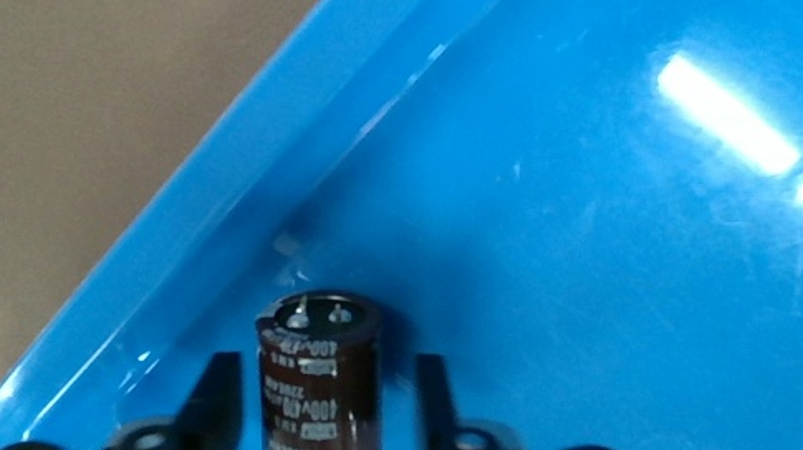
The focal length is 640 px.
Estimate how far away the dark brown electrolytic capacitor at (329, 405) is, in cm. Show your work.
Real size ≈ 2.4 cm
Endpoints: (261, 406), (377, 405)
Size in pixels = √((377 − 261)² + (406 − 405)²) = 116 px
Depth = focal length × real size ÷ size in pixels = 640 × 2.4 ÷ 116 = 13.2 cm
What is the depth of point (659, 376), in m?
0.154
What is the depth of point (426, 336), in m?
0.161
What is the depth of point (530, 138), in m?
0.145
